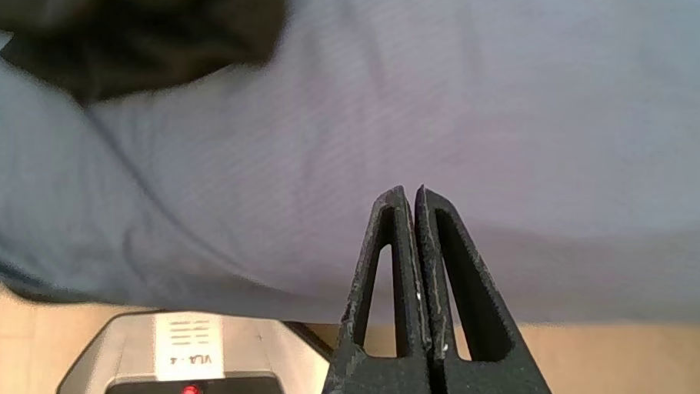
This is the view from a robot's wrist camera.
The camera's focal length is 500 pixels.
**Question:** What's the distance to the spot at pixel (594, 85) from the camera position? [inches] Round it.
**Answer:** It's roughly 15 in from the lens.

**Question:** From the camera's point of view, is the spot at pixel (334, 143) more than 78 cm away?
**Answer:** No.

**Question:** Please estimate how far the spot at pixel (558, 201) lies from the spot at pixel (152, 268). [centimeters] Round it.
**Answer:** They're about 35 cm apart.

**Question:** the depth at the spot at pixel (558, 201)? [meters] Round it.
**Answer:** 0.38 m or so.

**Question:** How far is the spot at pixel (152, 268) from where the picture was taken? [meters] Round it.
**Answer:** That's 0.44 m.

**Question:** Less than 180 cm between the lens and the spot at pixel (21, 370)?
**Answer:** Yes.

